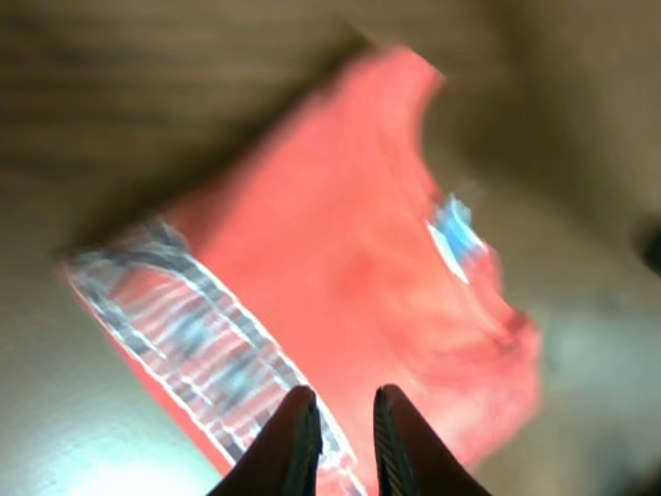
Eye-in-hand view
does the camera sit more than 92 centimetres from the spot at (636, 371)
no
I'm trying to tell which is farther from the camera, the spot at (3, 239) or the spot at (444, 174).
the spot at (444, 174)
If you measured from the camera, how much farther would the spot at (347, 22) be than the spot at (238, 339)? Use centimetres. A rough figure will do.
6 centimetres
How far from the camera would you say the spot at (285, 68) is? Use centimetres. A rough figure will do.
24 centimetres
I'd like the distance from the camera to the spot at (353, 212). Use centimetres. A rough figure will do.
24 centimetres
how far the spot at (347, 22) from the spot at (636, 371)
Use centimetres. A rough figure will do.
40 centimetres
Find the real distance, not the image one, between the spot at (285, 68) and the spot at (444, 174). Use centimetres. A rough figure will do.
12 centimetres
